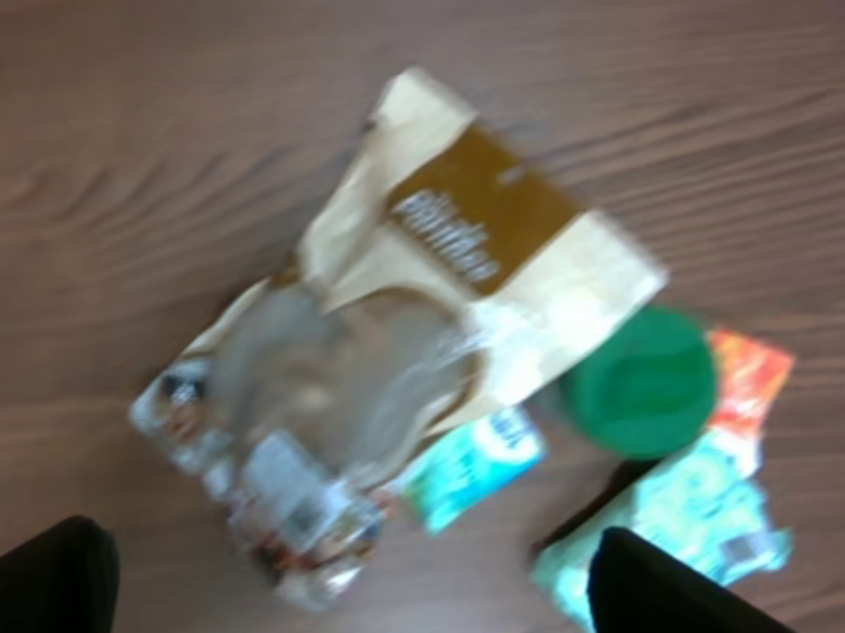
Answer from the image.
Can I get the width of the green cap, in centimeters? Reply in plain English.

The estimated width of the green cap is 6 centimetres.

